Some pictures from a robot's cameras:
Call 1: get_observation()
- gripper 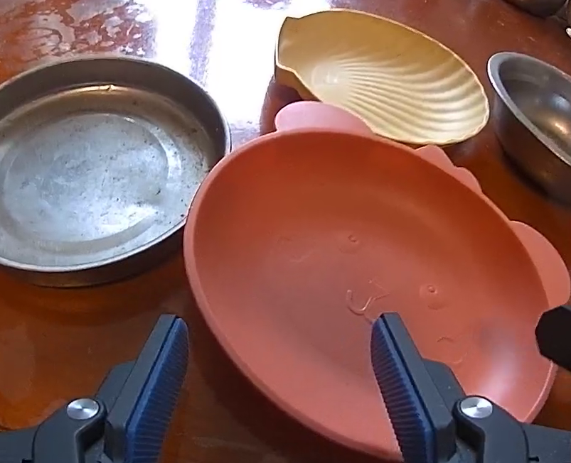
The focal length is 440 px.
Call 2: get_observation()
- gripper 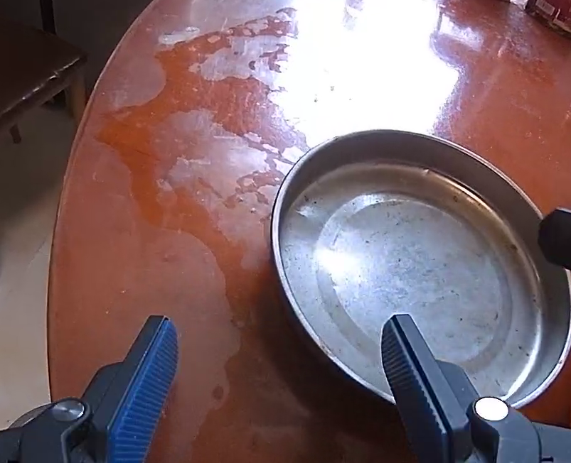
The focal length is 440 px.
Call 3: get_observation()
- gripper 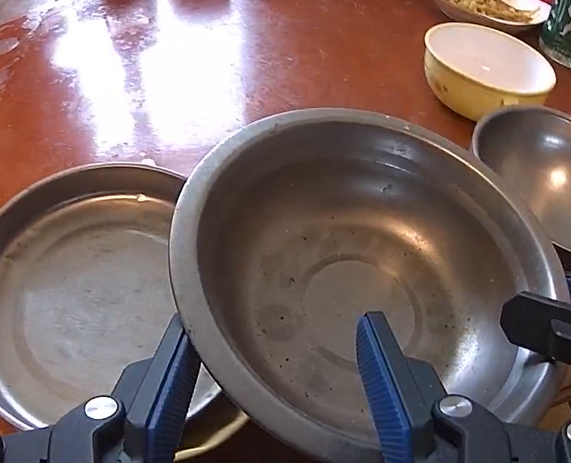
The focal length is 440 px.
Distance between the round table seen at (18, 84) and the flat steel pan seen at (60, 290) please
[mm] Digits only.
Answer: 299
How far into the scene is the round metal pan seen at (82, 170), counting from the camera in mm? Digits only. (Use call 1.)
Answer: 192
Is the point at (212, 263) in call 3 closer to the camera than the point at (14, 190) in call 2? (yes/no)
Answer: yes
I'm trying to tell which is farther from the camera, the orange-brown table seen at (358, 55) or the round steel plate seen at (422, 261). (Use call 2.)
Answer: orange-brown table
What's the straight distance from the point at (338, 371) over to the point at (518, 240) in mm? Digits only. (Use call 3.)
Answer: 92
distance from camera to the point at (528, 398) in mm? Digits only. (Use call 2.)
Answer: 135
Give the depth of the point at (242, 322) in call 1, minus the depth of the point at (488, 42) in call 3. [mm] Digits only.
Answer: -188
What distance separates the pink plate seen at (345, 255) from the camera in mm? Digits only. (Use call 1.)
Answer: 186
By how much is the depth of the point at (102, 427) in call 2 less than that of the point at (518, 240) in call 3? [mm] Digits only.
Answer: 91
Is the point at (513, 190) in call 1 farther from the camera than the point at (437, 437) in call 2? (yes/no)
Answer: yes
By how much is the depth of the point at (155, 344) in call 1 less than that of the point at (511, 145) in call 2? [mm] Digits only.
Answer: 158
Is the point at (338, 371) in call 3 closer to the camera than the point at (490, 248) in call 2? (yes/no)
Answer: yes
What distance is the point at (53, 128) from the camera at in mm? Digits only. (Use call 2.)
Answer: 1208
